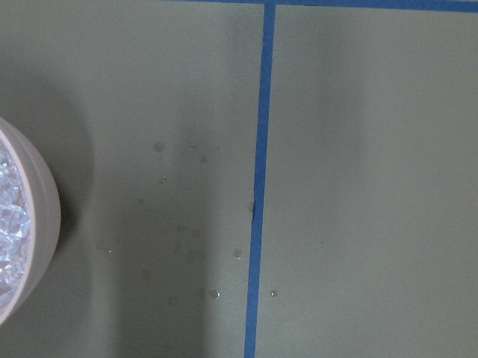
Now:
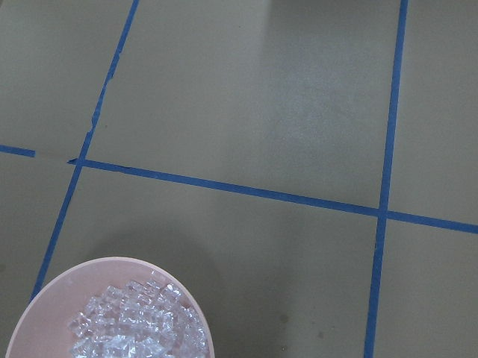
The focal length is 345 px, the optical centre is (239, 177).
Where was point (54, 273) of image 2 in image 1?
out of view
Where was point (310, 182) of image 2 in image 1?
out of view
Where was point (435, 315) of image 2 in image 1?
[335, 116]
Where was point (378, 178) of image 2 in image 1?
out of view
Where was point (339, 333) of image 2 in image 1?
[225, 153]
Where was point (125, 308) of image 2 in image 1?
out of view
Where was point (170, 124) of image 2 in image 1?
out of view
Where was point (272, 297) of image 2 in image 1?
[141, 125]
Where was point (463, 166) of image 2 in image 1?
out of view
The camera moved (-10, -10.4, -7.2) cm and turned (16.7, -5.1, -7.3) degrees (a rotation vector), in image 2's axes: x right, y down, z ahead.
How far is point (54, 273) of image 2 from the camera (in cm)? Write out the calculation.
Same point in image 1: out of view, so can't triangulate
Depth by eye ≈ 44.0 cm
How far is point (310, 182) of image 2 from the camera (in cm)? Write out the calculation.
Same point in image 1: out of view, so can't triangulate
Depth by eye ≈ 44.0 cm
